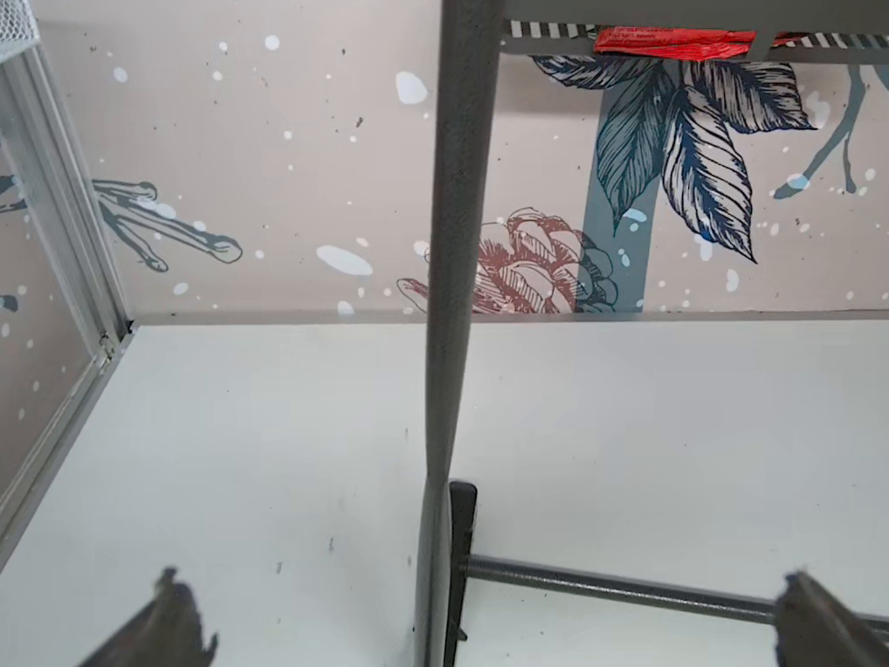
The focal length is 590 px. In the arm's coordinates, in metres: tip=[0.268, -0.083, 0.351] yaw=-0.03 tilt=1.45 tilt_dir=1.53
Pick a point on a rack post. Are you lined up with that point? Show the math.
Rack post: at (469, 121)
Where the gripper would land if lowered vertically: below the image
Error right in the image ~ -0.006 m
Error up in the image ~ 0.096 m
Image right, in the arm's axes = (cos(yaw), sin(yaw)) = (cos(-0.03), sin(-0.03)) = (1.000, -0.030)
Image up, in the arm's axes = (-sin(yaw), cos(yaw)) = (0.030, 1.000)
Move = error right * image right + error up * image up = -0.006 * (1.000, -0.030) + 0.096 * (0.030, 1.000) = (-0.003, 0.096) m
New position = tip + move = (0.268, -0.083) + (-0.003, 0.096) = (0.265, 0.013) m
Length of the move = sqrt((-0.003)**2 + 0.096**2) = 0.096 m
Lined up (within 0.02 m)? 0.096 >= 0.02, so no
